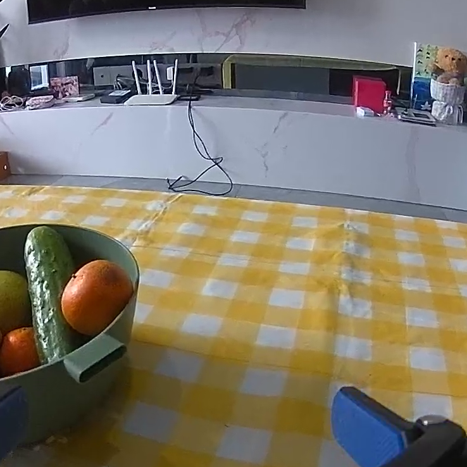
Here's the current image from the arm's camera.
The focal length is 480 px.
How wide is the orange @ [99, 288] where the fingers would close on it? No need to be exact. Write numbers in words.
Forty-seven millimetres.
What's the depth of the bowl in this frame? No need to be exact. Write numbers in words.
Two hundred forty-four millimetres.
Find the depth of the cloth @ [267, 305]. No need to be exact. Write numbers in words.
Four hundred nine millimetres.
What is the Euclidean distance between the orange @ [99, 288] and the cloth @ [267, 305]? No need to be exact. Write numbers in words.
One hundred eighty-three millimetres.
